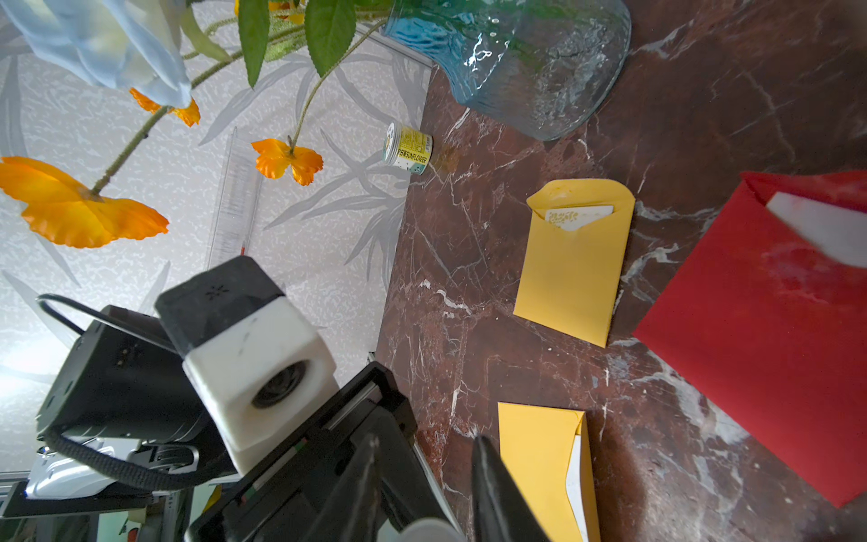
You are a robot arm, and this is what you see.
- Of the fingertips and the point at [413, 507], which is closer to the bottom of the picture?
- The point at [413, 507] is closer to the bottom edge than the fingertips.
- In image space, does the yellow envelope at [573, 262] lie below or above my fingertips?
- In the shot, the yellow envelope at [573, 262] is above the fingertips.
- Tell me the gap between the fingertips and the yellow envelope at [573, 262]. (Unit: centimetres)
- Looks like 24 cm.
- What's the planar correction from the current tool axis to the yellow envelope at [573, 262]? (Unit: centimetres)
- Go 13 cm to the right and 3 cm down.
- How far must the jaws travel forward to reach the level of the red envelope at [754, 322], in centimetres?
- Approx. 8 cm.
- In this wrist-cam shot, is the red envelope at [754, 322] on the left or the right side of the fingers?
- right
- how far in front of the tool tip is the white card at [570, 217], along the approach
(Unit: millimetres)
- Looks like 217 mm.
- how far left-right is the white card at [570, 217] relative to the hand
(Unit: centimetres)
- Something like 14 cm to the right.
